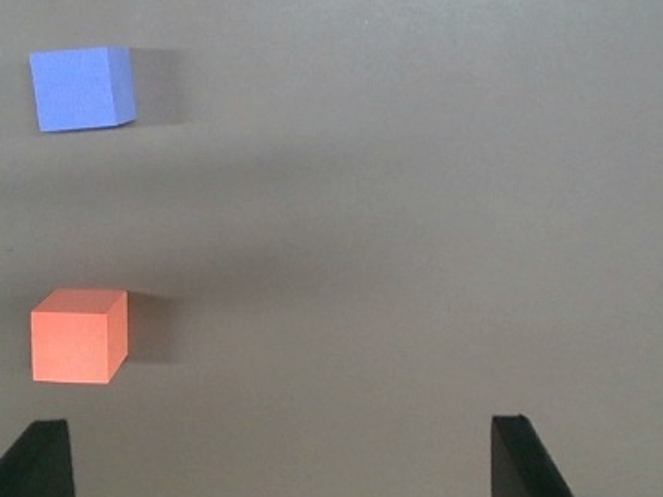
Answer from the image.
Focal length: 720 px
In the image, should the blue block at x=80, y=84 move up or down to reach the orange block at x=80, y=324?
down
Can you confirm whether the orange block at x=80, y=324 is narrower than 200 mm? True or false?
true
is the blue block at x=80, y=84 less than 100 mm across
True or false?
true
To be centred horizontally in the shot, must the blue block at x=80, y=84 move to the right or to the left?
right
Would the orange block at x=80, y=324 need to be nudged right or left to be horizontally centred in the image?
right
